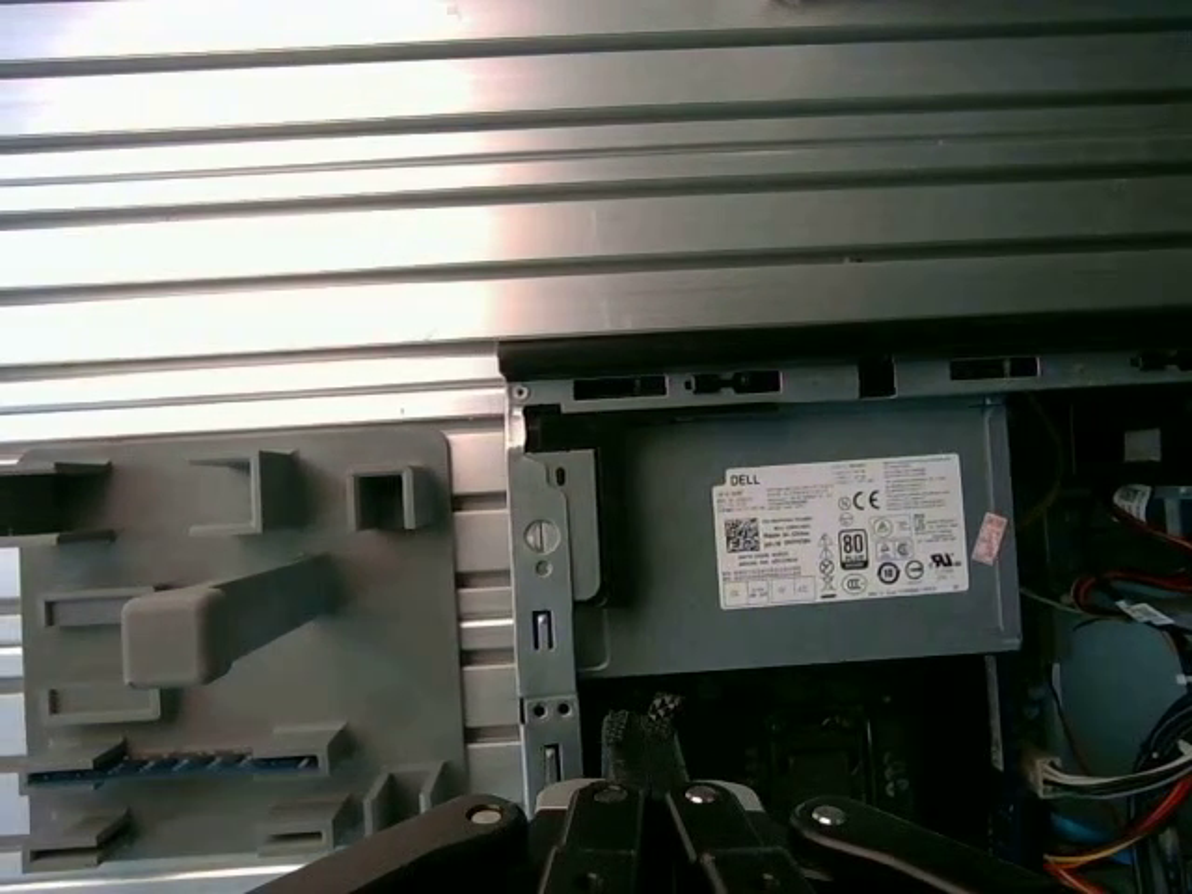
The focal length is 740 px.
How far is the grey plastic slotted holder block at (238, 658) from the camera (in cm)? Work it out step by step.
Actual size ≈ 20.9 cm
Opposite edges: (226, 436), (250, 851)
Size in pixels = √((250 - 226)² + (851 - 436)²) = 416 px
Depth = focal length × actual size / size in pixels = 740 × 20.9 / 416 = 37.2 cm
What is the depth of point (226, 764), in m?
0.356
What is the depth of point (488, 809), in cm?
10.2
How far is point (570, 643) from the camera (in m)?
0.209
